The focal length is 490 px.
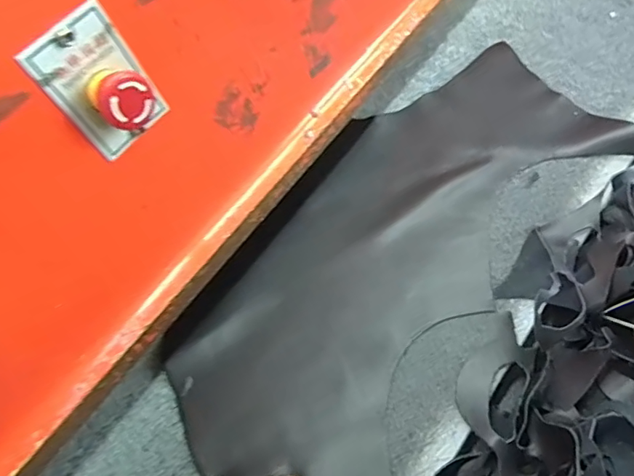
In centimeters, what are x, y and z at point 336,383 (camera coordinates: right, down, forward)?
(2.0, 13.8, 45.7)

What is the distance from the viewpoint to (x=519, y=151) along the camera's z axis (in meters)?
0.559

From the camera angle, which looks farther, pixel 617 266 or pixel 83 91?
pixel 617 266

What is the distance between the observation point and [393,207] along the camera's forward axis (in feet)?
1.821

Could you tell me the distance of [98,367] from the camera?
45.1 cm

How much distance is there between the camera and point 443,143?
1.950ft

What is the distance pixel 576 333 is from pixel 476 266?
118mm

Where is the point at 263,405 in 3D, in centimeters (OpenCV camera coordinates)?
(-4.8, 15.7, 45.9)

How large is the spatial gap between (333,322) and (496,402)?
0.178m

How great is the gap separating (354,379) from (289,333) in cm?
8.0

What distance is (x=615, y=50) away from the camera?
0.599 m

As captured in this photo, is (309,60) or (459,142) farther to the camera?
(459,142)

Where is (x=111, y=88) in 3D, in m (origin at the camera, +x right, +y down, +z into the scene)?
(-0.128, -0.094, 0.350)

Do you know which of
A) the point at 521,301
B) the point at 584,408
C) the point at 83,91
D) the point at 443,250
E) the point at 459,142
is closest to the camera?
the point at 83,91

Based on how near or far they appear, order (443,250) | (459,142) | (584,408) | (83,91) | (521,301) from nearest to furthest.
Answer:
(83,91), (584,408), (521,301), (443,250), (459,142)

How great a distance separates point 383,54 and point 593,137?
0.262 m

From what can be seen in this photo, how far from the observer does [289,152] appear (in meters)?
0.531

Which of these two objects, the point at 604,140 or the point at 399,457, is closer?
the point at 399,457

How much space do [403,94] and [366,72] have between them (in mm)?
87

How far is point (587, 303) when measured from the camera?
1.387ft

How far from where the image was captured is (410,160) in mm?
588

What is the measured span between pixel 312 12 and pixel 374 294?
27.8 cm

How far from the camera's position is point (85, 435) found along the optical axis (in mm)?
493
